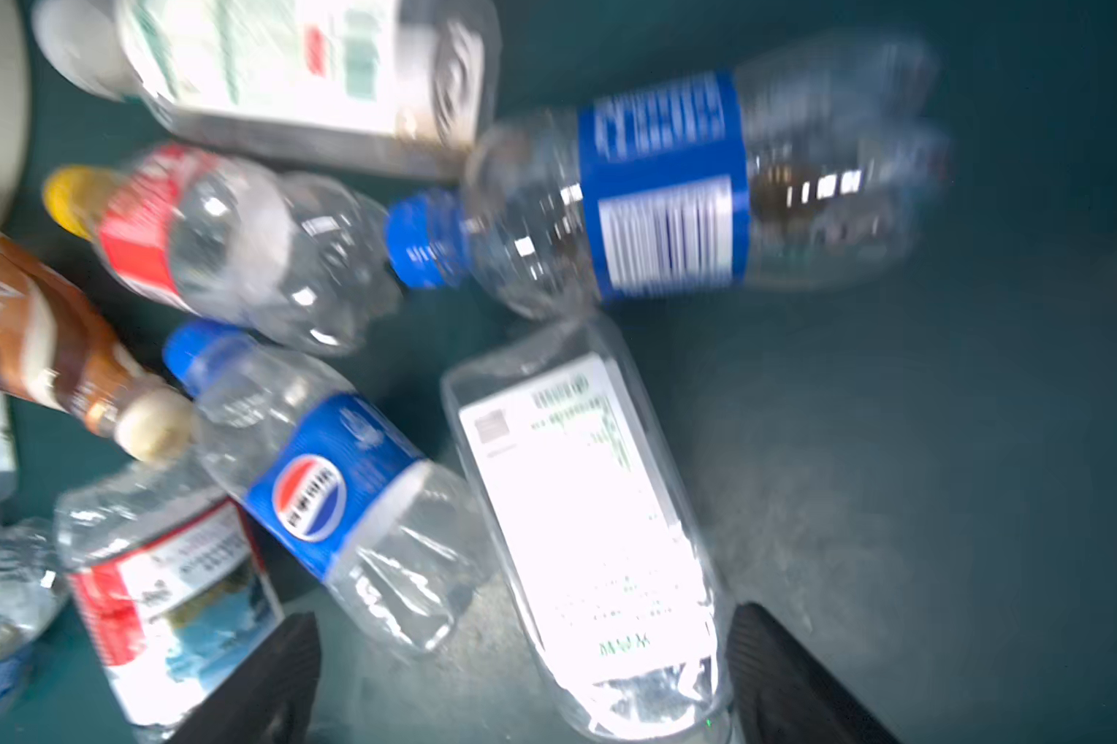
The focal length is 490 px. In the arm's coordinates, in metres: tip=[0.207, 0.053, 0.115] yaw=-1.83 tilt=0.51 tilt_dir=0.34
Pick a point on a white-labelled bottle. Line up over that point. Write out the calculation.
White-labelled bottle: pixel (579, 530)
Spot straight below the gripper: (557, 525)
Gap right in the picture ~ 0.006 m
Gap up in the picture ~ 0.000 m
Picture right, in the arm's axes = (cos(yaw), sin(yaw)) = (cos(-1.83), sin(-1.83)) = (-0.256, -0.967)
Picture up, in the arm's axes = (-sin(yaw), cos(yaw)) = (0.967, -0.256)
Move = gap right * picture right + gap up * picture up = 0.006 * (-0.256, -0.967) + 0.000 * (0.967, -0.256) = (-0.002, -0.006) m
Target = tip + move = (0.207, 0.053) + (-0.002, -0.006) = (0.205, 0.047) m
Distance to move = sqrt((-0.002)**2 + (-0.006)**2) = 0.006 m
Already lined up (within 0.02 m)? 0.006 < 0.02, so yes
